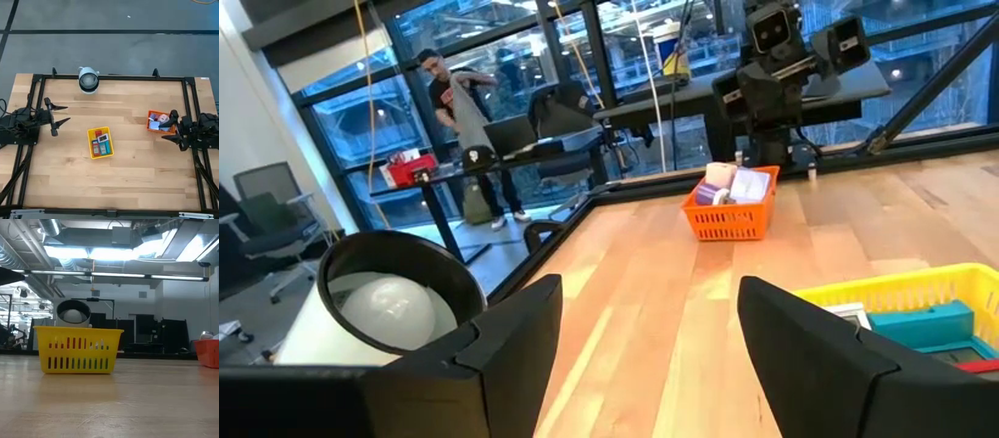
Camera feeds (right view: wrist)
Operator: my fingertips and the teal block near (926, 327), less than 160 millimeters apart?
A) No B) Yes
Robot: A
